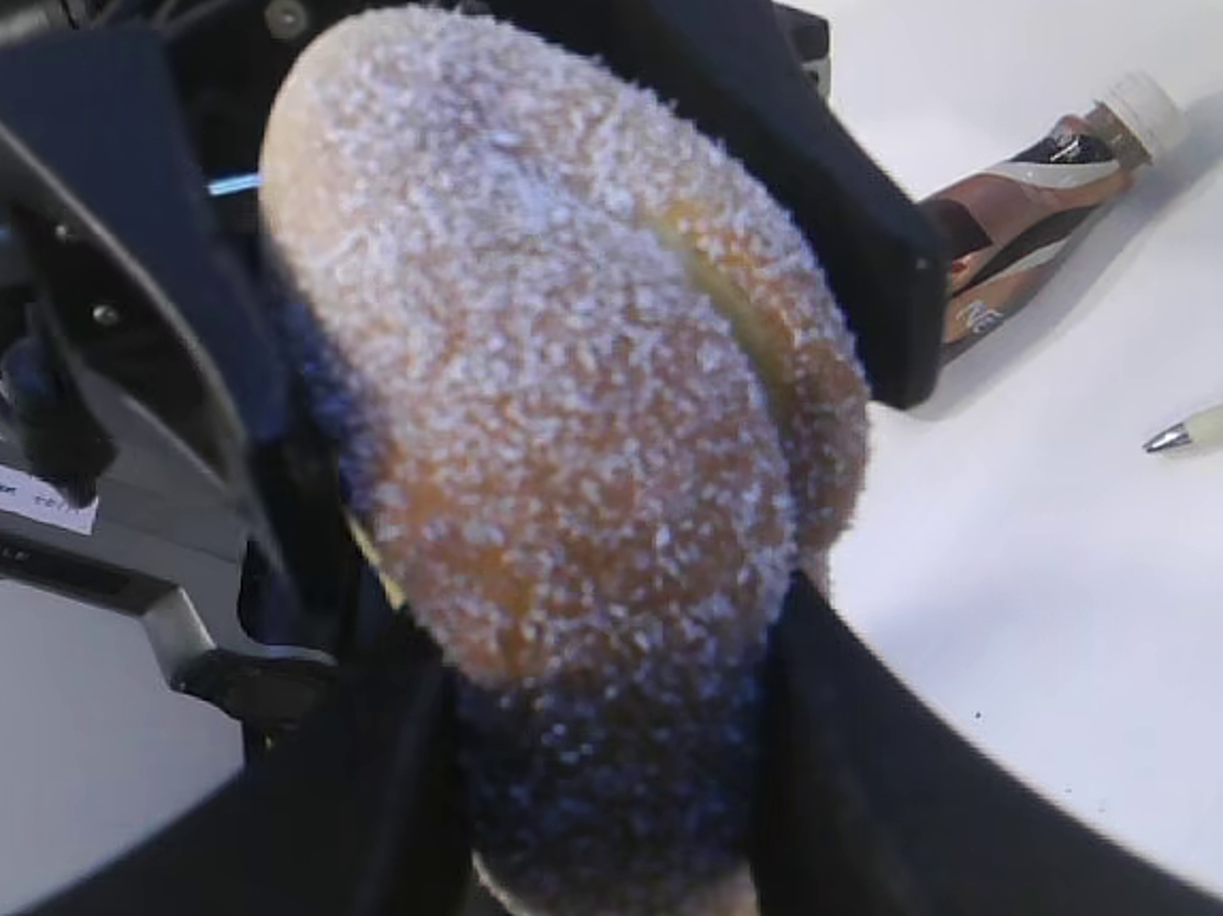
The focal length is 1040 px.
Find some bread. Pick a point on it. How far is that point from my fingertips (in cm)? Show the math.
Where the fingertips would meet: pixel (605, 582), depth ≈ 12.1 cm
Bread: pixel (572, 339), depth ≈ 8.6 cm
Forward = object depth - fingertip depth = 8.6 - 12.1 = -3.5 cm
Right of the fingertips ≈ -0.2 cm
Down from the fingertips ≈ -2.7 cm
Distance = √(forward² + right² + down²) = √((-3.5)² + (-0.2)² + (-2.7)²) = 4.4 cm
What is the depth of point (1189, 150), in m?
0.411
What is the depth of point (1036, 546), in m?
0.397
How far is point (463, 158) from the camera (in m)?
0.094
